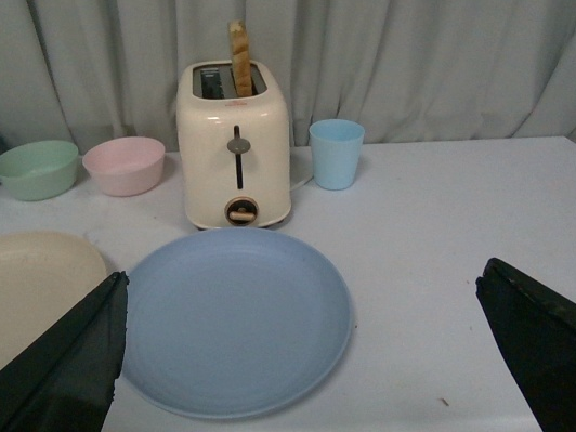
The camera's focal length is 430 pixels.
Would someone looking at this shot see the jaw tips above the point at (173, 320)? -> yes
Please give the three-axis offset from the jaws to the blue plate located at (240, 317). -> left by 1.9 cm, down by 25.5 cm and forward by 21.5 cm
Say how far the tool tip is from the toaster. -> 36.3 cm
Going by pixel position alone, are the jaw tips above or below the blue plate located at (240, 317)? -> above
